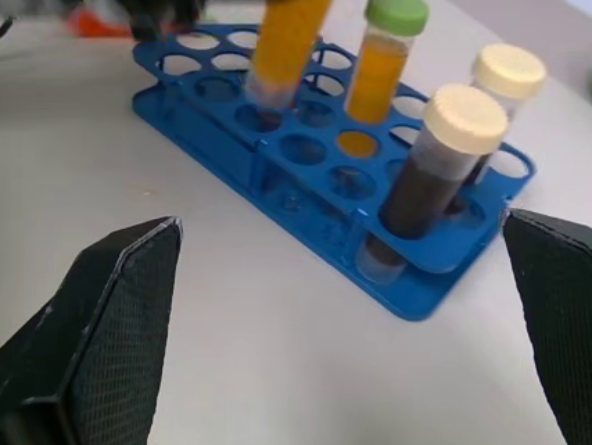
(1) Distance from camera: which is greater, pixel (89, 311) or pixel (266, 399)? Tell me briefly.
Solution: That's pixel (266, 399).
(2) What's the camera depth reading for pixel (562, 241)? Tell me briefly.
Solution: Depth: 8.2 cm.
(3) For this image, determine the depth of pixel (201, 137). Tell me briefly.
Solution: I'd say 33.0 cm.
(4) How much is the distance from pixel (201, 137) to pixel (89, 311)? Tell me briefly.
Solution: About 27.3 cm apart.
